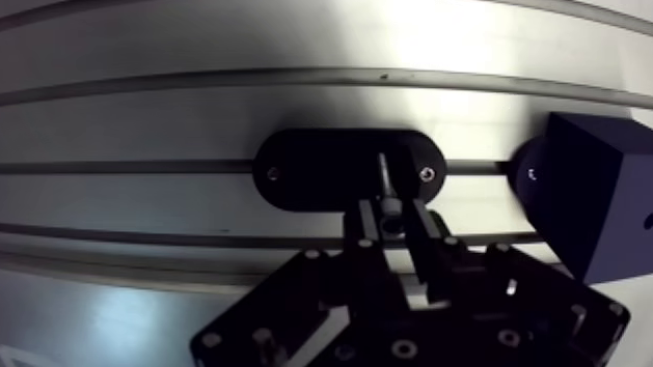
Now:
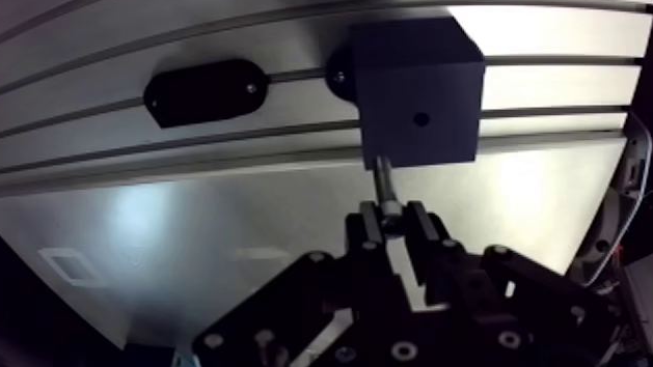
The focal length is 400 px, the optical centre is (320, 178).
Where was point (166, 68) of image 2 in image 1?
[298, 125]
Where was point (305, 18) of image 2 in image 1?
[504, 94]
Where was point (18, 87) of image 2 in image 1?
[33, 103]
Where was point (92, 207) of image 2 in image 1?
[99, 313]
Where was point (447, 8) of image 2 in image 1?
[630, 110]
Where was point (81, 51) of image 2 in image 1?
[163, 66]
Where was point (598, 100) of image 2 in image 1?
out of view
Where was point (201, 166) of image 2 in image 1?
hidden
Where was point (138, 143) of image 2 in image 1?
[206, 233]
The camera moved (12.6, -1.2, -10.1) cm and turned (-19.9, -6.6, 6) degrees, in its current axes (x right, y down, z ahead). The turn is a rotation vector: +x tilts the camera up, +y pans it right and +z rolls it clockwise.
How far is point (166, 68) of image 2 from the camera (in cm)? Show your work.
Same point in image 1: (298, 125)
Lens distortion: too large to triangulate
Depth ~ 28.9 cm
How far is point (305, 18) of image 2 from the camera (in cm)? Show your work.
Same point in image 1: (504, 94)
Lens distortion: too large to triangulate
Depth ~ 26.0 cm
